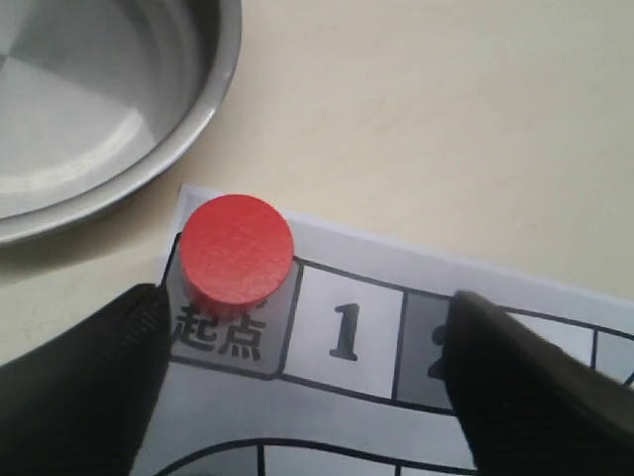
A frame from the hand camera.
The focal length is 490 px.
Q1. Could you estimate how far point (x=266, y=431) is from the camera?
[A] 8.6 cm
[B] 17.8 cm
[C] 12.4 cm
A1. [B] 17.8 cm

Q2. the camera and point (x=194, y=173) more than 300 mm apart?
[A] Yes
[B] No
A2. [B] No

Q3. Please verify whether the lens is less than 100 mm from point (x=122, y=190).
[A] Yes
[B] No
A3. [B] No

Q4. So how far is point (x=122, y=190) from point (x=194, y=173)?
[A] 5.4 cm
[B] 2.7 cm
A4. [A] 5.4 cm

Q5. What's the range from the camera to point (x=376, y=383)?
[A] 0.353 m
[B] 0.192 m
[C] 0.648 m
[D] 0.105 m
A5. [B] 0.192 m

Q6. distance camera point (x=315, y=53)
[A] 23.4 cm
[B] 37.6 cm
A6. [A] 23.4 cm

